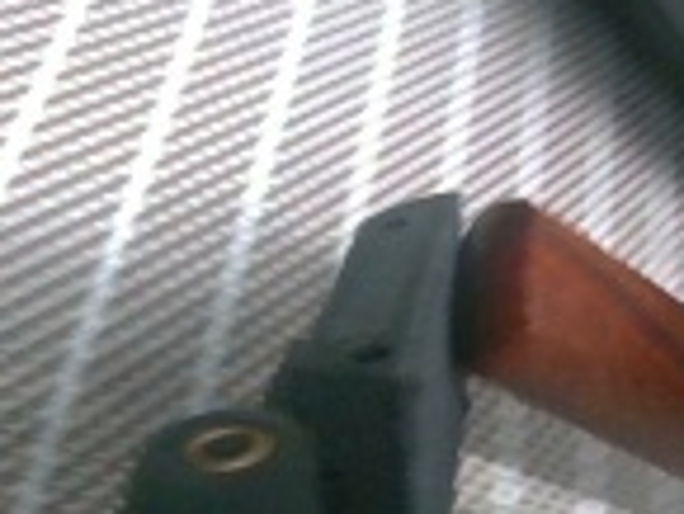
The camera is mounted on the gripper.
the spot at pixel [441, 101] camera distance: 14.7 cm
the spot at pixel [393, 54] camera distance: 14.7 cm
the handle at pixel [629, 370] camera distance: 9.4 cm
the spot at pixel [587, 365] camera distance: 9.3 cm
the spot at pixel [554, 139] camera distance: 15.5 cm
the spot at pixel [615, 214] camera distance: 15.3 cm
